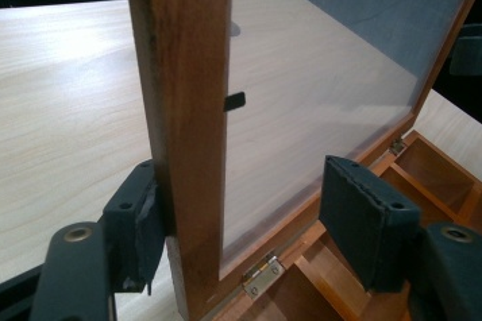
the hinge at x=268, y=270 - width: 1 centimetre.
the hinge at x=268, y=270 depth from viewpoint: 15 centimetres.
